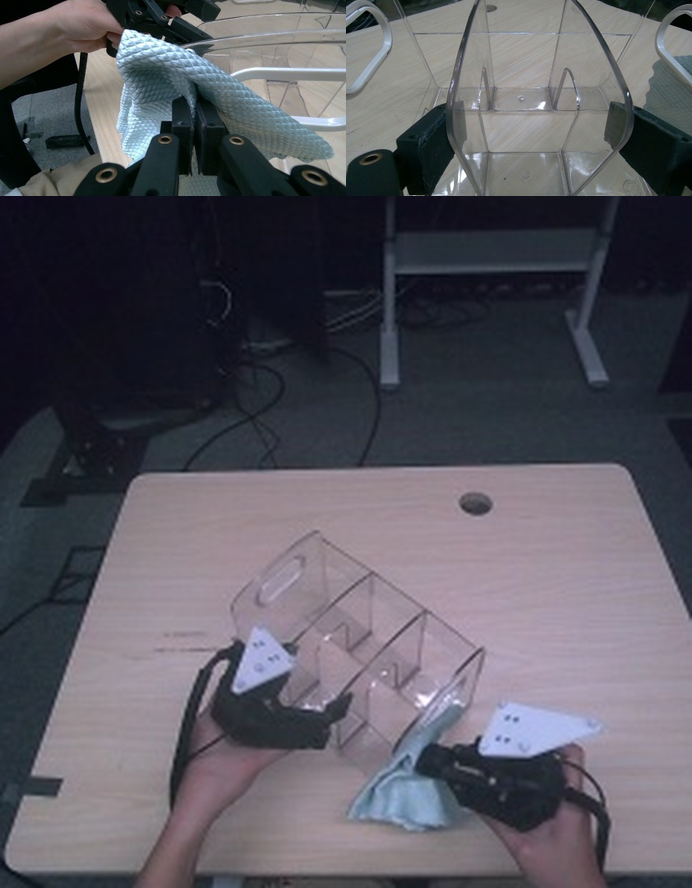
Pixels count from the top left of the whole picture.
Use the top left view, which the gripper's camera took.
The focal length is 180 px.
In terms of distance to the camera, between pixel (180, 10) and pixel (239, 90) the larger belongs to pixel (180, 10).
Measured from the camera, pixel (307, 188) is 5.0 cm away.
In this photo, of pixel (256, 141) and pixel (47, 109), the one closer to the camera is pixel (256, 141).
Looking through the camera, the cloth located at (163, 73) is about 9.1 cm away.
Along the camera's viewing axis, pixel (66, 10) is 18.9 cm out.
